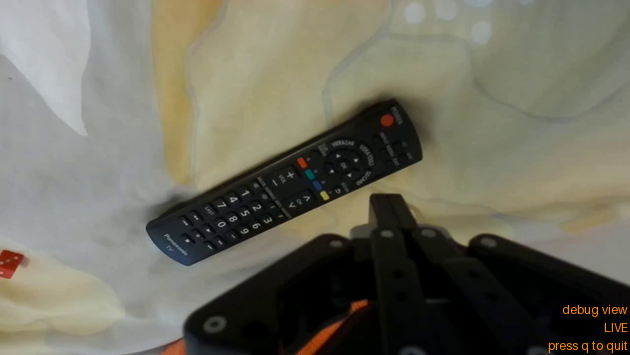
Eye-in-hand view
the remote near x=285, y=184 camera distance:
25.2 centimeters
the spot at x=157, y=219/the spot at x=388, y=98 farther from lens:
the spot at x=157, y=219
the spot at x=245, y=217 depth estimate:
26.5 centimeters
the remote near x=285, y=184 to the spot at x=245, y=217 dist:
4.1 centimeters
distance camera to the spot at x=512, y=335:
7.3 centimeters
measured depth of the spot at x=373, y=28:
21.3 centimeters
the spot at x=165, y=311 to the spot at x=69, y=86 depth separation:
9.8 centimeters
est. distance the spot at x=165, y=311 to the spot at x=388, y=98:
27.1 centimeters
